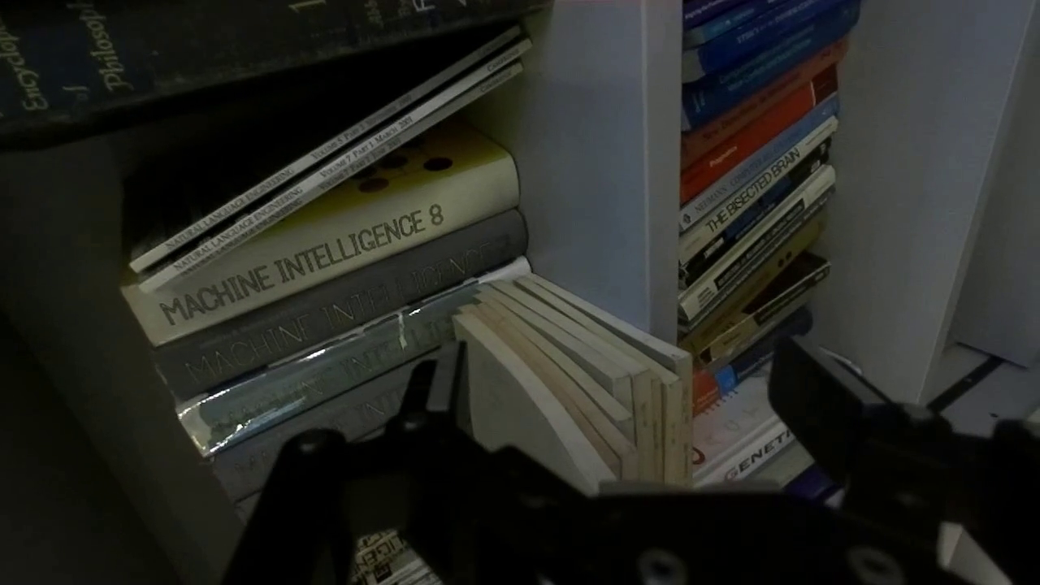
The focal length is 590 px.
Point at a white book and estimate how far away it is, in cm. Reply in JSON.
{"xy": [146, 257], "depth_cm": 28.3}
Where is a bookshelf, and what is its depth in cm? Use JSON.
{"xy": [582, 119], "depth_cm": 33.0}
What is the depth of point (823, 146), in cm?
61.5
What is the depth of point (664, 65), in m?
0.283
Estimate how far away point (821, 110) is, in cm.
59.4
